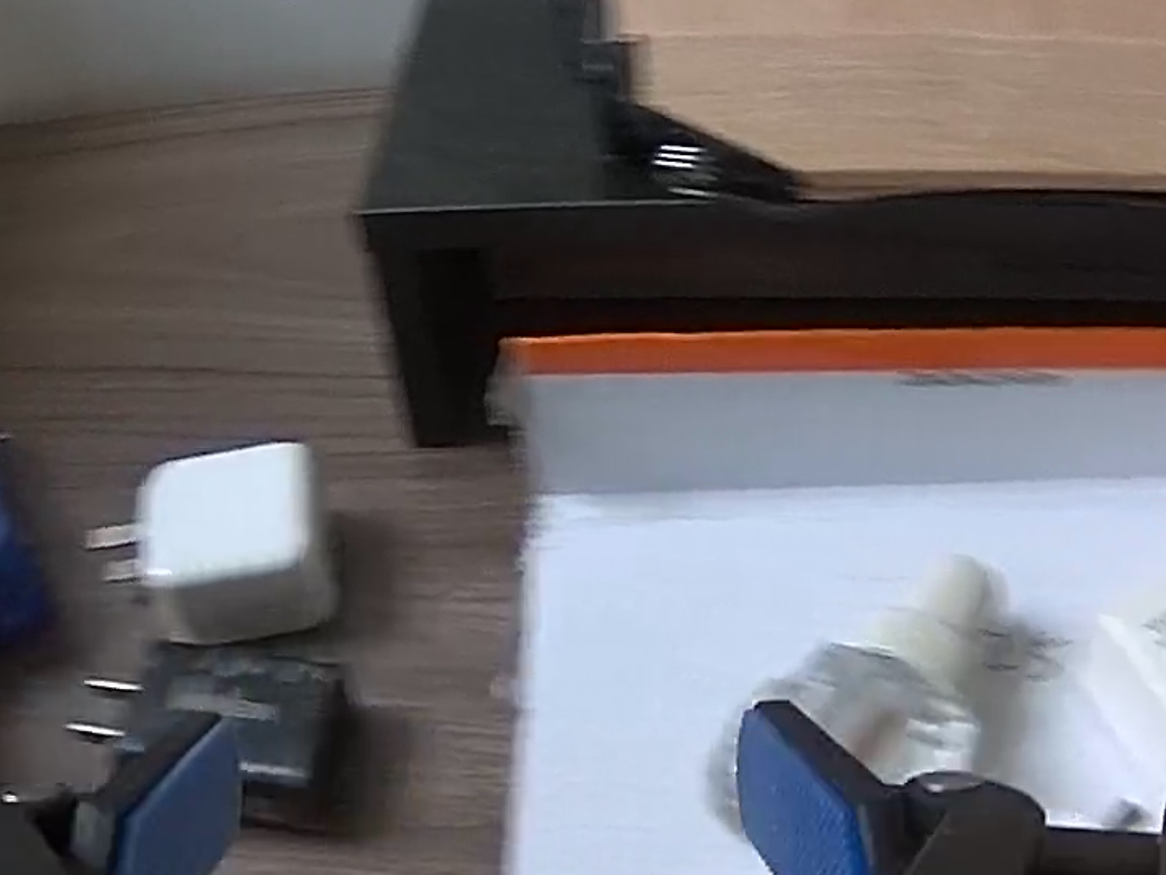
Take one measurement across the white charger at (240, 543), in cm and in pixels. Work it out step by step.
Actual size ≈ 4.7 cm
Endpoints: (129, 563), (328, 529)
Size in the image = sqrt((328 - 129)^2 + (563 - 529)^2) = 202 px
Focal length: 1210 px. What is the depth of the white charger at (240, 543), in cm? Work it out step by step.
Distance from the camera = focal length * actual size / size in the image = 1210 * 4.7 / 202 = 28.2 cm
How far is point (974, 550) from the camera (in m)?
0.271
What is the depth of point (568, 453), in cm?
28.8
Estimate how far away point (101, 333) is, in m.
0.375
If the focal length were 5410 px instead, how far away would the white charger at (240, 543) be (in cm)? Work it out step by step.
Distance from the camera = focal length * actual size / size in the image = 5410 * 4.7 / 202 = 125.9 cm
